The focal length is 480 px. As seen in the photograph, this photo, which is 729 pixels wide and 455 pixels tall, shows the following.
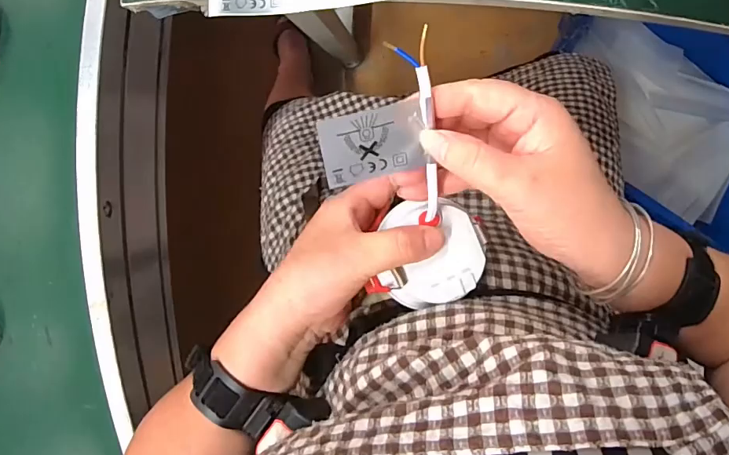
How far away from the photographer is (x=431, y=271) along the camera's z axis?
28.9 centimetres

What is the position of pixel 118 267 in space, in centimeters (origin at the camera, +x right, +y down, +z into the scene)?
(-21.4, 4.1, 38.1)

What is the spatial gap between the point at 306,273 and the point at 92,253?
0.685ft

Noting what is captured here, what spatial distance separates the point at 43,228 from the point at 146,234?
4.15 inches

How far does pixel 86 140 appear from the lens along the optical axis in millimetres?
336

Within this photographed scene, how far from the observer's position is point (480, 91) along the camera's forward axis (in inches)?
8.79

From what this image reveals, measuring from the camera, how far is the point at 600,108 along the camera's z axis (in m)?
0.514

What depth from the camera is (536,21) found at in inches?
36.54

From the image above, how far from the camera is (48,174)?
1.142 feet

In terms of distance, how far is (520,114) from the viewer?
219 millimetres

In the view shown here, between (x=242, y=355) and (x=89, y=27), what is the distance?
278 millimetres

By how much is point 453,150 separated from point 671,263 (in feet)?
0.451

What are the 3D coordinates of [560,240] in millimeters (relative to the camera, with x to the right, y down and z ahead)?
(93, 8, 219)

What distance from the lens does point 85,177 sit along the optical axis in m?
0.342

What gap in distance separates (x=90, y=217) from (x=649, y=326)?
16.05 inches

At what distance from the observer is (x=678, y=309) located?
23.7cm

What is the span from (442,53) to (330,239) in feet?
2.847

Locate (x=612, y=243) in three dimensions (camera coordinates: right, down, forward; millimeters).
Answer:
(121, 11, 216)
